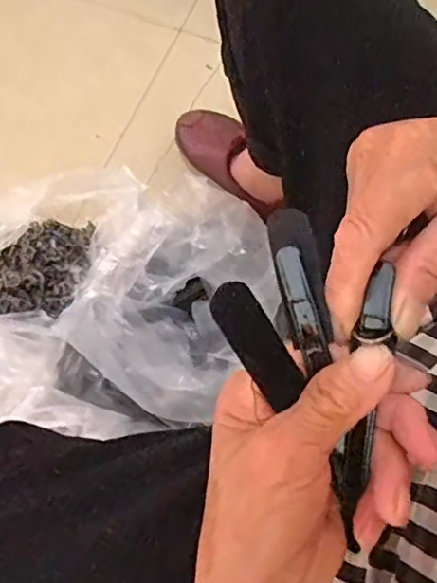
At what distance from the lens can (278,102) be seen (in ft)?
1.61

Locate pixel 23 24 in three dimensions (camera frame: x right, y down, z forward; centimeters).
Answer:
(-32.1, -45.1, 99.3)

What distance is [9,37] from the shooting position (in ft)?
3.25

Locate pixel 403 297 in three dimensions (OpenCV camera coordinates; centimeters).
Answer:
(7.1, 0.2, 21.7)

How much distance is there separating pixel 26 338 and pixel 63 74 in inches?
18.08

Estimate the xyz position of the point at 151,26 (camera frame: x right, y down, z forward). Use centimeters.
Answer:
(-10.8, -44.3, 95.4)

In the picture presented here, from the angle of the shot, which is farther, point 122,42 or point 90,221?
point 122,42

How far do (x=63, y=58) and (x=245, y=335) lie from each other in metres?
0.90

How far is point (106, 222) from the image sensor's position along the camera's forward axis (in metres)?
0.84

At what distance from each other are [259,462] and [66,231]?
70.1 cm

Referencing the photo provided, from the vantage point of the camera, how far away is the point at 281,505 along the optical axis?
207 mm

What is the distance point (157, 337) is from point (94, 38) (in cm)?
56.6

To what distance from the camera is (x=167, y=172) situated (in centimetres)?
88.0

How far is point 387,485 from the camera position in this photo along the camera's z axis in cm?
21.7

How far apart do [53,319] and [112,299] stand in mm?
187

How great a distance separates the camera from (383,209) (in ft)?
0.67

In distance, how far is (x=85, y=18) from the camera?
98.2cm

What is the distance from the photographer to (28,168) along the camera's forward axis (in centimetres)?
92.0

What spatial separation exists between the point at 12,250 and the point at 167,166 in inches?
9.64
